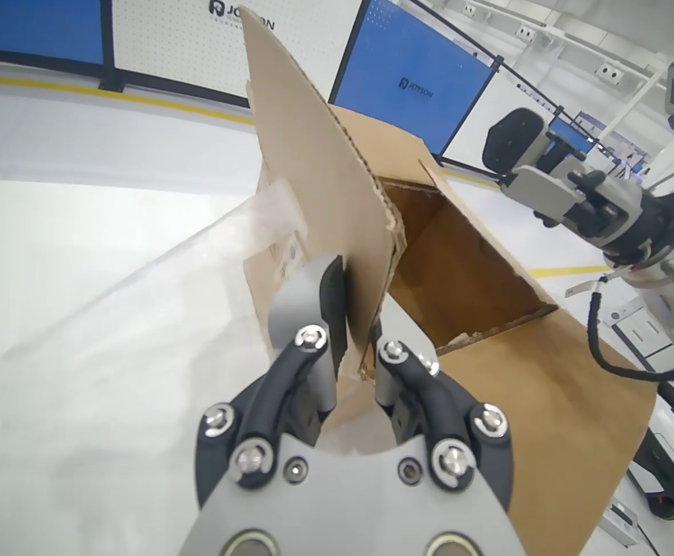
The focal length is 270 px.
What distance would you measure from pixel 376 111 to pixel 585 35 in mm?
5086

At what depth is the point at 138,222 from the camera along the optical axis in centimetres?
36.9

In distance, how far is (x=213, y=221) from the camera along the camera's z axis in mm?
419

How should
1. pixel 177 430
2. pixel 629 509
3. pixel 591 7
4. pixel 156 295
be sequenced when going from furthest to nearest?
pixel 591 7, pixel 629 509, pixel 156 295, pixel 177 430

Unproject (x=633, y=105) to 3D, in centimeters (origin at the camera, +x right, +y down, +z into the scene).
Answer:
(528.0, -310.0, 402.1)

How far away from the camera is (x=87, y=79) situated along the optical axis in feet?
5.390

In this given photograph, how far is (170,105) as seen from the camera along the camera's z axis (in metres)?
1.807

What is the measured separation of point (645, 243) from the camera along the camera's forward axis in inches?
7.32

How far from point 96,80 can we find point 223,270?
89.34 inches

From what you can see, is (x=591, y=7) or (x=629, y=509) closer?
(x=629, y=509)

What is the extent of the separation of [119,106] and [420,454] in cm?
228.0

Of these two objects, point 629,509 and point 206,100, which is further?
point 206,100

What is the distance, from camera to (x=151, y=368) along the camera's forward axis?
0.871 ft

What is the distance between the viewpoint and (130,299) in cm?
30.1

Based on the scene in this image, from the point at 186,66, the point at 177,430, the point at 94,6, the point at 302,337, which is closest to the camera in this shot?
the point at 302,337

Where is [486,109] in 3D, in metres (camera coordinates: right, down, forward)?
(1.573, -1.796, 2.726)

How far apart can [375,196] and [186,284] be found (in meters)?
0.320

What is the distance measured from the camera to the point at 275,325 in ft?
0.324

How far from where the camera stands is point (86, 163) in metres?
1.236

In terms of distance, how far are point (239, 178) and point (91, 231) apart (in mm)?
1392

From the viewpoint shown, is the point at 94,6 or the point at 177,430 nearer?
the point at 177,430

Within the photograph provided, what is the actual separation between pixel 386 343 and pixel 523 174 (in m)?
0.157

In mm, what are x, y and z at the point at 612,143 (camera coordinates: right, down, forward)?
(5224, -2583, 4503)
